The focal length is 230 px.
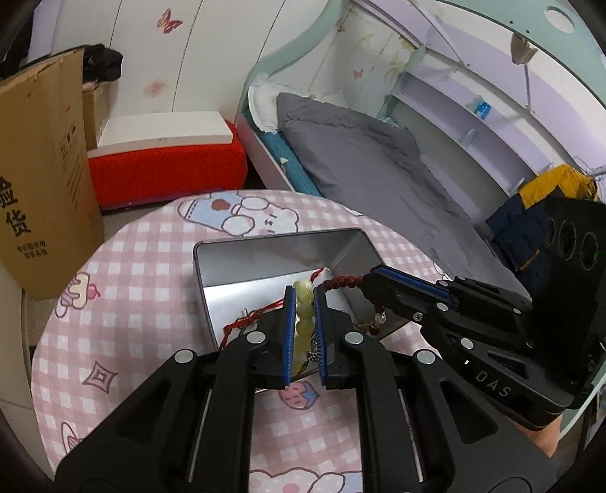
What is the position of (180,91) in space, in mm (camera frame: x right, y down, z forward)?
(-630, -724, 907)

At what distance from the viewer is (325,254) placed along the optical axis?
0.216m

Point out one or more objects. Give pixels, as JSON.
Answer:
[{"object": "yellow bracelet", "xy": [303, 304]}]

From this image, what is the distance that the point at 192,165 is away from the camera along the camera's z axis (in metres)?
0.917

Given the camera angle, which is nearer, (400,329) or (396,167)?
(400,329)

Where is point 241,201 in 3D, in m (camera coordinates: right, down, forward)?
(-0.072, -0.037, 0.260)

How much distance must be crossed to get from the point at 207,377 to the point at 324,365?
0.040 metres

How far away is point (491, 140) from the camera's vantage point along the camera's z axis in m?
1.050

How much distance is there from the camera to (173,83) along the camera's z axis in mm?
848

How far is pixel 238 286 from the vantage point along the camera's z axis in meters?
0.194

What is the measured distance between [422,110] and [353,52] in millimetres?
673

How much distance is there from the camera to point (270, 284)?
0.209 metres

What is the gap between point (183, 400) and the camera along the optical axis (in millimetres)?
46

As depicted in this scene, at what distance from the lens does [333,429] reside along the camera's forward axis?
0.137 meters

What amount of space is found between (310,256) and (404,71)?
76.17 inches

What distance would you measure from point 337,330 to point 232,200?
0.693ft

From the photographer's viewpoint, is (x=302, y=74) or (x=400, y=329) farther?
(x=302, y=74)

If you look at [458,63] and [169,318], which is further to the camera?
[458,63]
